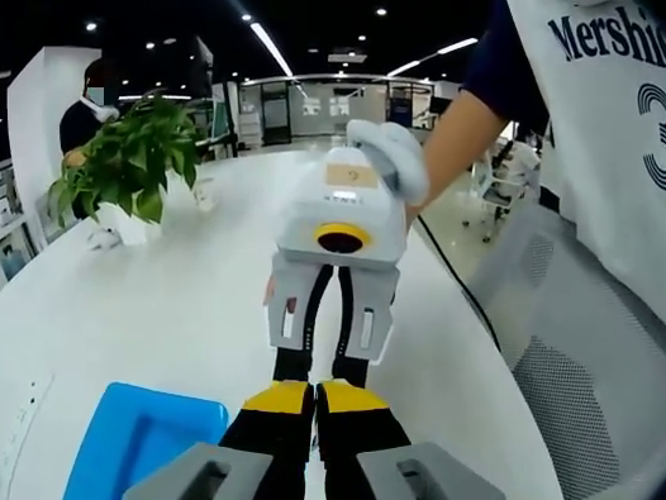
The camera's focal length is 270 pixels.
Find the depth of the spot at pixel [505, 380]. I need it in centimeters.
Approx. 22.1 centimeters

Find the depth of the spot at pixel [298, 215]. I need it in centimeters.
Approx. 12.8 centimeters

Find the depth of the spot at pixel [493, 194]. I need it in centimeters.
Approx. 207.3 centimeters

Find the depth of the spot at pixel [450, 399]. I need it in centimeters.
Approx. 21.3 centimeters

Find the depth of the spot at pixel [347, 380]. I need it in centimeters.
Approx. 15.2 centimeters

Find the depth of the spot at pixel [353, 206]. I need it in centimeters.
Approx. 12.3 centimeters

